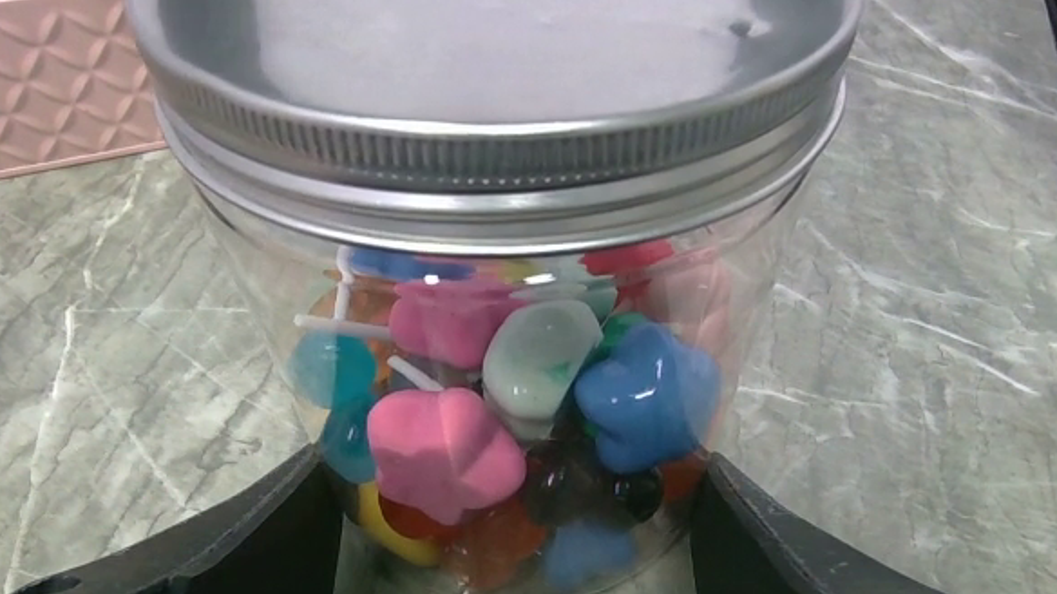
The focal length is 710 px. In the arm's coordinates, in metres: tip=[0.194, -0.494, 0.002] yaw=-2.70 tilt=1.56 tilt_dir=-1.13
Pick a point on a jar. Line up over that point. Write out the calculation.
Jar: at (496, 176)
Where the gripper would land: (524, 469)
Gap right in the image ~ 0.001 m
Gap up in the image ~ -0.029 m, ignoring height (the point only appears above the landing spot because of the viewpoint)
Image right, in the arm's axes = (cos(yaw), sin(yaw)) = (cos(-2.70), sin(-2.70)) = (-0.904, -0.427)
Image up, in the arm's axes = (-sin(yaw), cos(yaw)) = (0.427, -0.904)
Move = gap right * image right + gap up * image up = 0.001 * (-0.904, -0.427) + (-0.029) * (0.427, -0.904) = (-0.013, 0.026) m
Goal = tip + move = (0.194, -0.494) + (-0.013, 0.026) = (0.181, -0.468) m
Length of the move = sqrt((-0.013)**2 + 0.026**2) = 0.029 m
Already lined up (within 0.02 m)? 0.029 >= 0.02, so no
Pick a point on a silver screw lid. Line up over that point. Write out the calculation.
Silver screw lid: at (444, 98)
Where the gripper would land: (524, 469)
Gap right in the image ~ -0.004 m
Gap up in the image ~ -0.025 m, ignoring height (the point only appears above the landing spot because of the viewpoint)
Image right, in the arm's axes = (cos(yaw), sin(yaw)) = (cos(-2.70), sin(-2.70)) = (-0.904, -0.427)
Image up, in the arm's axes = (-sin(yaw), cos(yaw)) = (0.427, -0.904)
Move = gap right * image right + gap up * image up = -0.004 * (-0.904, -0.427) + (-0.025) * (0.427, -0.904) = (-0.007, 0.024) m
Goal = tip + move = (0.194, -0.494) + (-0.007, 0.024) = (0.187, -0.470) m
Length of the move = sqrt((-0.007)**2 + 0.024**2) = 0.025 m
Already lined up (within 0.02 m)? 0.025 >= 0.02, so no
